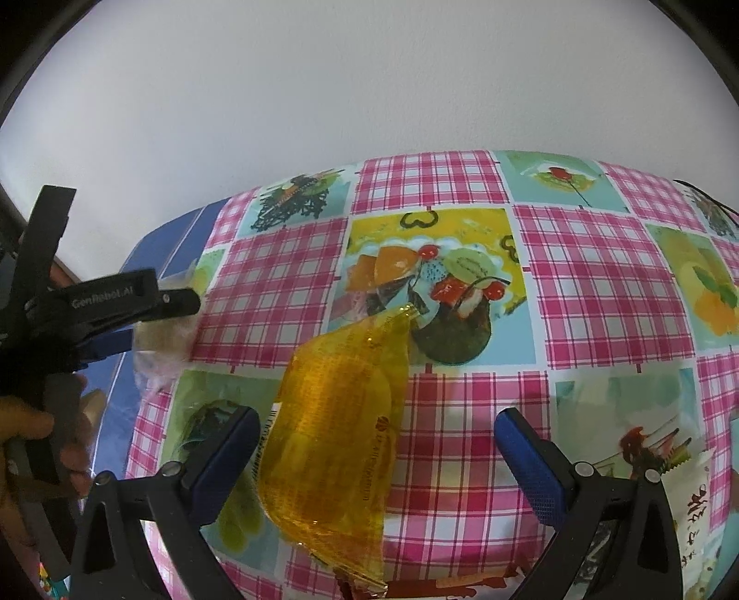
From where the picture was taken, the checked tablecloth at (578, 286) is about 134 mm away.
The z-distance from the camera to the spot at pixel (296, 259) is 200 mm.
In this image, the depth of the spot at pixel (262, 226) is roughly 236 mm.
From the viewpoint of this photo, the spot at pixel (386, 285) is 166 mm away.
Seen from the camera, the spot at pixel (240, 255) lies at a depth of 226 mm.
